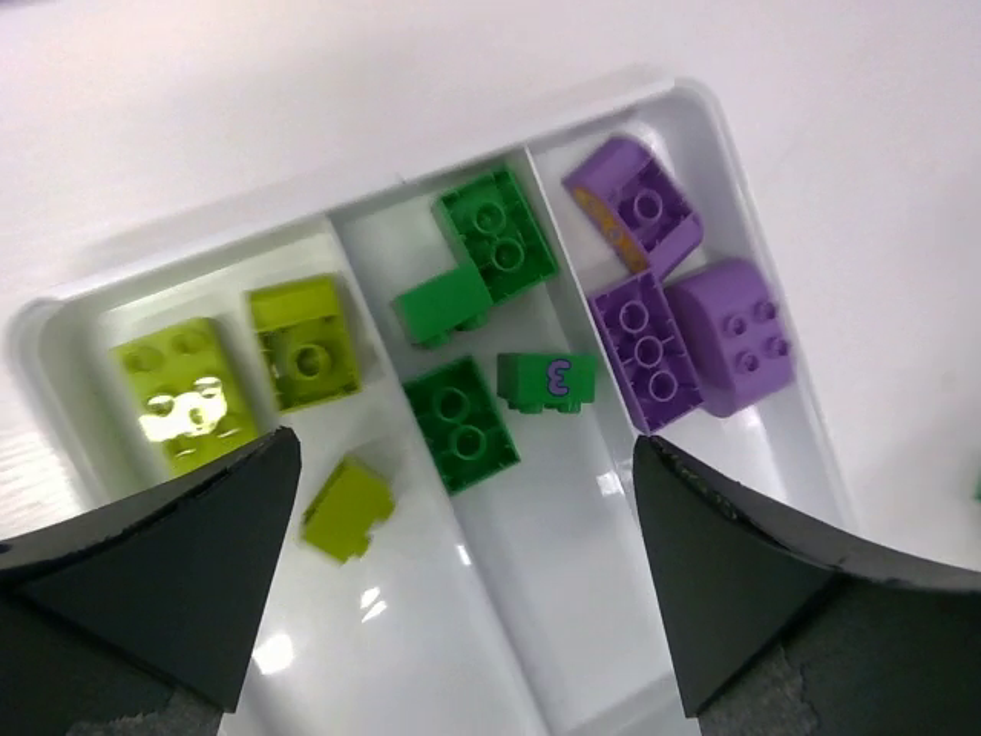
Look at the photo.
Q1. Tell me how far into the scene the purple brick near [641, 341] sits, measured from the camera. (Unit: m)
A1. 0.250 m

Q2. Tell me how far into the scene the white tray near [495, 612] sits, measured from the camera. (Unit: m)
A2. 0.262 m

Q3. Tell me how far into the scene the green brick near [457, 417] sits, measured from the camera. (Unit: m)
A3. 0.234 m

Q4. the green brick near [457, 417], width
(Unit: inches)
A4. 1.2 in

